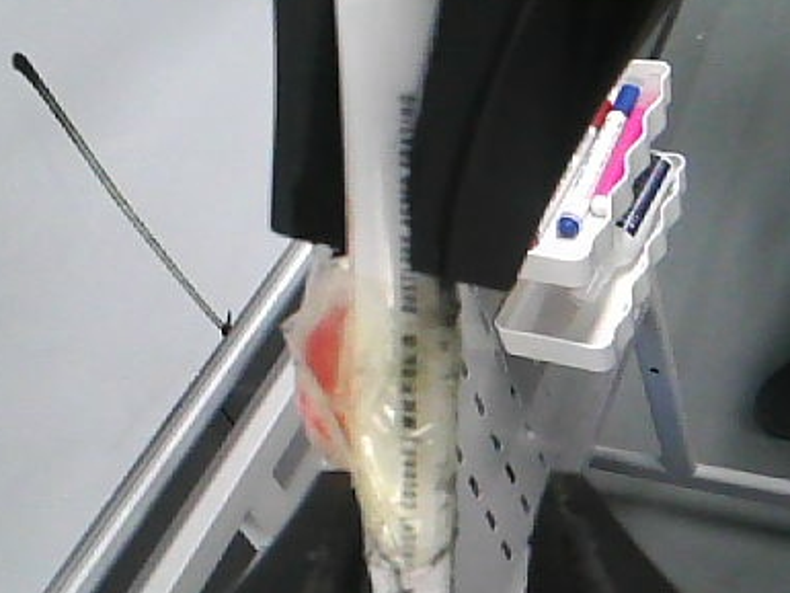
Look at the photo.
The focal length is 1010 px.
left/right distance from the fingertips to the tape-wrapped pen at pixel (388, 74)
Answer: Left 4 millimetres.
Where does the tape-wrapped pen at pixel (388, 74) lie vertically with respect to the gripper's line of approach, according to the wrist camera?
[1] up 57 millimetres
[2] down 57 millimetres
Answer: [1]
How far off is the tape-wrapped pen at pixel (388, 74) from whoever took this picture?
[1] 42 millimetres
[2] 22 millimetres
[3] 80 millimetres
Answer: [3]
